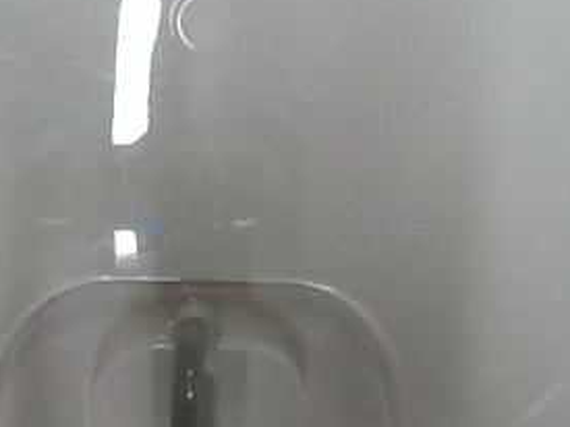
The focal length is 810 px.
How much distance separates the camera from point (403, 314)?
0.611ft

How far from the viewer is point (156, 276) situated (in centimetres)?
18.3

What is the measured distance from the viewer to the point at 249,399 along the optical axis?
185 mm

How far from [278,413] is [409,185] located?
6.1 cm

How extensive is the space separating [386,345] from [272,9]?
0.261 ft

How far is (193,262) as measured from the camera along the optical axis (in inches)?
7.25

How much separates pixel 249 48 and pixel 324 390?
0.080 m

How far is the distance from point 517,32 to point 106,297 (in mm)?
108

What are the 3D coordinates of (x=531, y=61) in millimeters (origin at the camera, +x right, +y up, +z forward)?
(53, 33, 181)

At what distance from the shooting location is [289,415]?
187mm

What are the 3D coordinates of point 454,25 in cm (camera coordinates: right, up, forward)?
(3.6, 4.0, 18.0)

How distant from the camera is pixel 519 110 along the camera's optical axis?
18.2cm

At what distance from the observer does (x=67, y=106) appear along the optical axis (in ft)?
0.581

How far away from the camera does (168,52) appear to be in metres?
0.178

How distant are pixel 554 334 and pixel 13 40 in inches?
5.43

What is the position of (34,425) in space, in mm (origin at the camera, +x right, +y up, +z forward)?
(-59, -50, 181)

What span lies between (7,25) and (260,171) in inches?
2.48

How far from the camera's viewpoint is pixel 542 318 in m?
0.186
